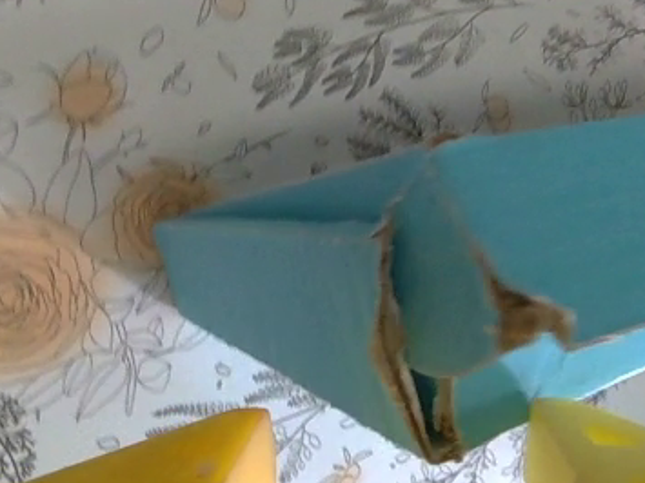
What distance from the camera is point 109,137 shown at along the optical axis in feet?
0.635

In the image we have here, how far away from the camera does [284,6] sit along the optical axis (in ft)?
0.692

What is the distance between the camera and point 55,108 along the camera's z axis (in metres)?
0.188

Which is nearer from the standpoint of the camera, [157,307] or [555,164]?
[555,164]

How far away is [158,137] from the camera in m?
0.198

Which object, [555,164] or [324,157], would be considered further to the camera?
[324,157]

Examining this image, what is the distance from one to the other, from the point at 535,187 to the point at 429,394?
0.102ft

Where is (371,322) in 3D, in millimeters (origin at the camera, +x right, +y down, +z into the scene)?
(7, 10, 94)

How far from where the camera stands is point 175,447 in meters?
0.083

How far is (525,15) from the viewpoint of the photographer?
24.7cm

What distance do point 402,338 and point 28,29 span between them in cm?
14.2

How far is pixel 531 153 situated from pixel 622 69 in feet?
0.650

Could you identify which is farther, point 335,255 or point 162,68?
point 162,68

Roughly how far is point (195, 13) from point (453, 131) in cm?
9.2

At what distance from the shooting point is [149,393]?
7.91 inches

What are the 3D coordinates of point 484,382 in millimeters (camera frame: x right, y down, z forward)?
(21, 18, 93)

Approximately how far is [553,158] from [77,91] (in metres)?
0.136

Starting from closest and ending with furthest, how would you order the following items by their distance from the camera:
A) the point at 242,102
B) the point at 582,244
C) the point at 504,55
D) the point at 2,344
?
the point at 582,244
the point at 2,344
the point at 242,102
the point at 504,55

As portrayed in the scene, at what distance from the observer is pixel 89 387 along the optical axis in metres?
0.195

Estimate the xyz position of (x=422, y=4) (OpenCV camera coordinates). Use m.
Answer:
(0.033, -0.079, 0.230)

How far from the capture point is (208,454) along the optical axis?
8.1cm

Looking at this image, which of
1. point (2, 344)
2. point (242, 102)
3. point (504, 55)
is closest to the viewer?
point (2, 344)

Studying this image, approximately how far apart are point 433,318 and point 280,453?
14.1 cm
